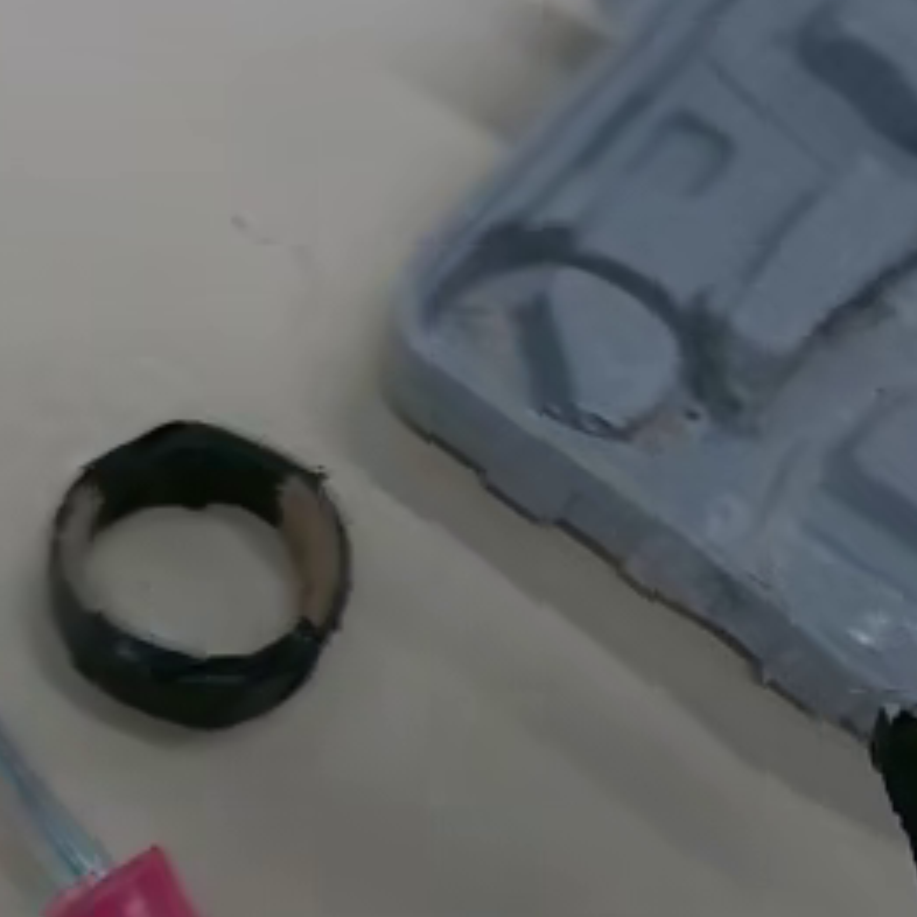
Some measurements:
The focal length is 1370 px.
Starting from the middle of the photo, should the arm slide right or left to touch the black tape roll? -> left
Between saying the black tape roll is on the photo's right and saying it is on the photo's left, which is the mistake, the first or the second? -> the first
